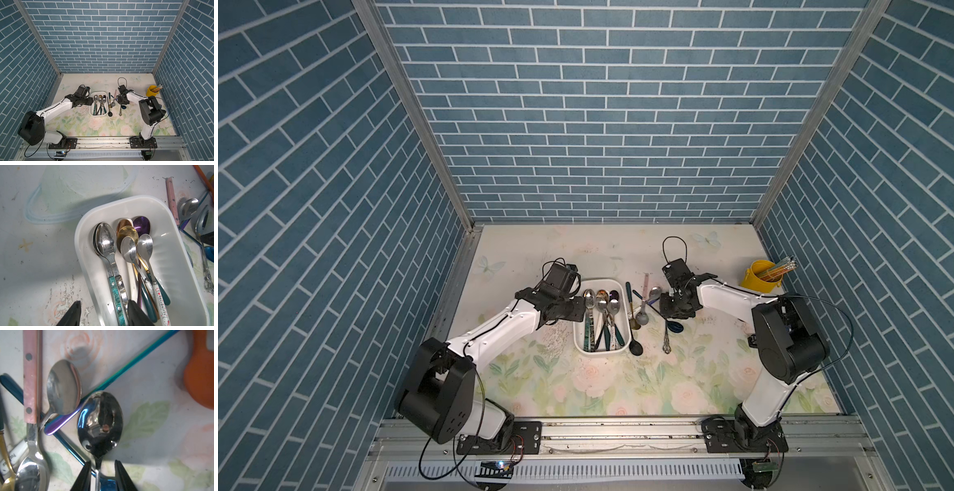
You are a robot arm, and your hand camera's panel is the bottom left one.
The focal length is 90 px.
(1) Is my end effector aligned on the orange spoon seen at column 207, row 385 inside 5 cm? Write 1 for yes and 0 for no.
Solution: 0
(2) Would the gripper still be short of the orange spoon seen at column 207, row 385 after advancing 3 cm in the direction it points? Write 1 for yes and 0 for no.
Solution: 0
